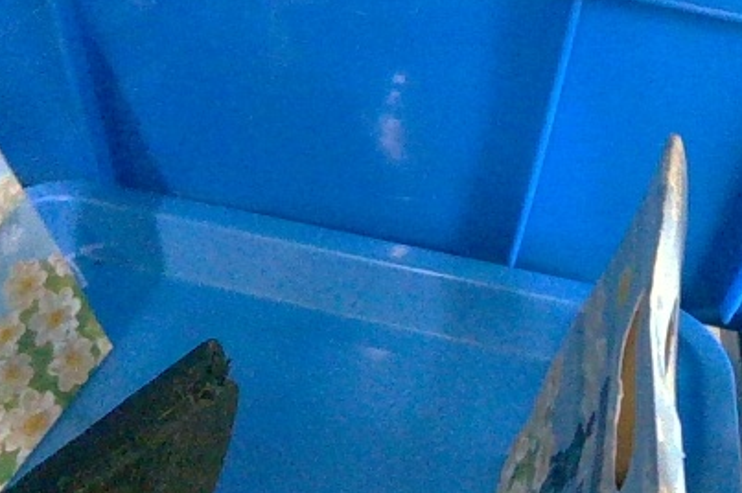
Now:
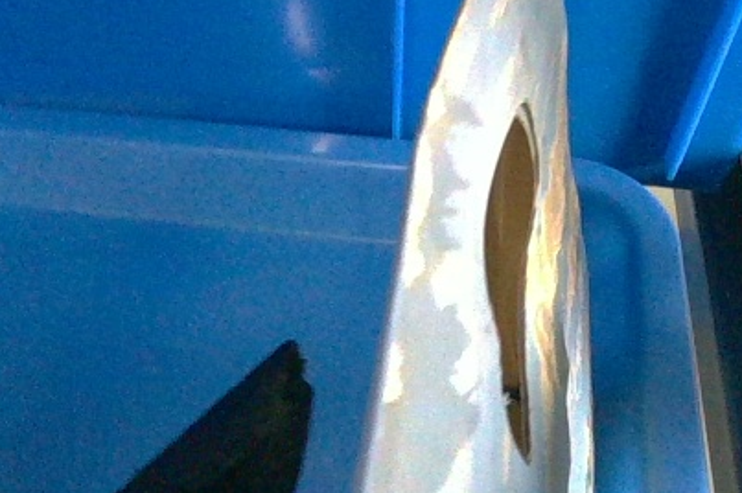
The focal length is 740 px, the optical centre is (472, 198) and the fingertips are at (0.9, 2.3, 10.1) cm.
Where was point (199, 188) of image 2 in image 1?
[338, 285]
